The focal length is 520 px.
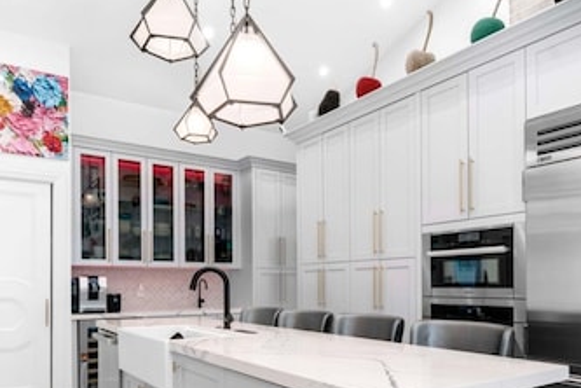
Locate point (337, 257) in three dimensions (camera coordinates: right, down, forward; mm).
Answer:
(408, 563, 4427)

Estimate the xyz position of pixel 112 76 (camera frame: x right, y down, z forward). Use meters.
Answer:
(-1.75, -1.13, 5.26)

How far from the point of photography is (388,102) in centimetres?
410

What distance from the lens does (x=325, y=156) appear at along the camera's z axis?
15.5ft

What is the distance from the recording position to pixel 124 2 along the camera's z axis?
4.50 meters

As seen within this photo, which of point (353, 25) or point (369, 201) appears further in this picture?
point (353, 25)

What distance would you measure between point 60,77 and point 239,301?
2971 millimetres

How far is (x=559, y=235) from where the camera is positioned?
271 cm

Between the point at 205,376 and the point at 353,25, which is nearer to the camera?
the point at 205,376

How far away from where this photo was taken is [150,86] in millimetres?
5495

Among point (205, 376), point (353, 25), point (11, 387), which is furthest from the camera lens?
point (353, 25)

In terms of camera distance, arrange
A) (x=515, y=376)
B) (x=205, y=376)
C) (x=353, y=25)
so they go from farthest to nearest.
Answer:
1. (x=353, y=25)
2. (x=205, y=376)
3. (x=515, y=376)

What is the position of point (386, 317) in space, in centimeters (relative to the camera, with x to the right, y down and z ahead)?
(53, 69, 279)

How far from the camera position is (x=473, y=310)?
328 cm

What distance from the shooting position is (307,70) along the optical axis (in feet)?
18.7

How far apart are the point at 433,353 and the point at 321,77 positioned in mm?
4361

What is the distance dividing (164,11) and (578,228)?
2.40 m

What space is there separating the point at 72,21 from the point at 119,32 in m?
0.40

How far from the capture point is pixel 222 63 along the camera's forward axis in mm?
2152

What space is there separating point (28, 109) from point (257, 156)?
2.61 m

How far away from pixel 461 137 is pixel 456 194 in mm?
380

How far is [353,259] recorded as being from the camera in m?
4.26
